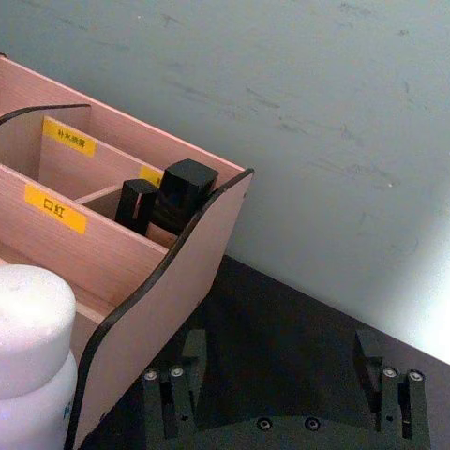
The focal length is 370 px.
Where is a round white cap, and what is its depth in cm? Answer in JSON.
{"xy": [20, 307], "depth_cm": 10.8}
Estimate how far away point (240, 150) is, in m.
0.411
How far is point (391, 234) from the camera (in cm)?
39.6
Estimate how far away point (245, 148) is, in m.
0.409
